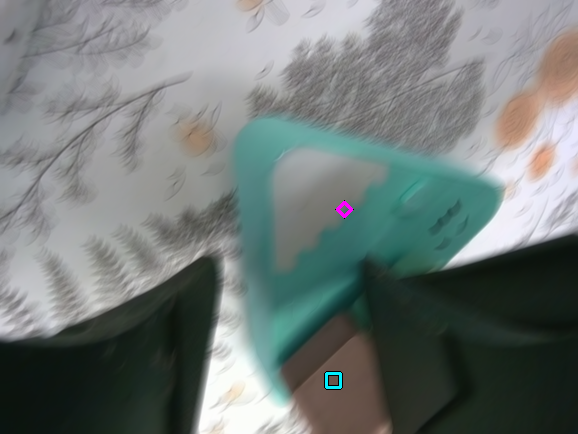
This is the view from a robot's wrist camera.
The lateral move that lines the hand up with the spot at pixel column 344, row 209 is 20 mm right.
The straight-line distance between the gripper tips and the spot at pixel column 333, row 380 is 48 mm.
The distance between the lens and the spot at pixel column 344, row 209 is 126 mm.
